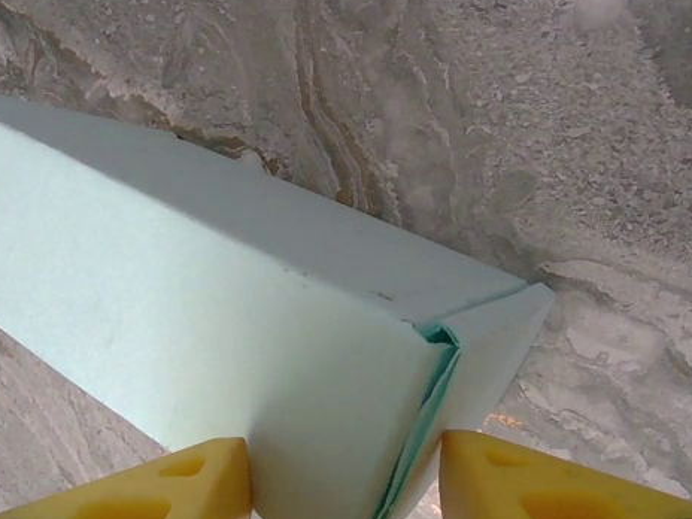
| depth of point [303, 242] | 4.3 inches. |
| depth at the paper box at [160, 302] | 4.0 inches. |
| Euclidean point [513, 152]–point [303, 242] | 3.6 inches. |
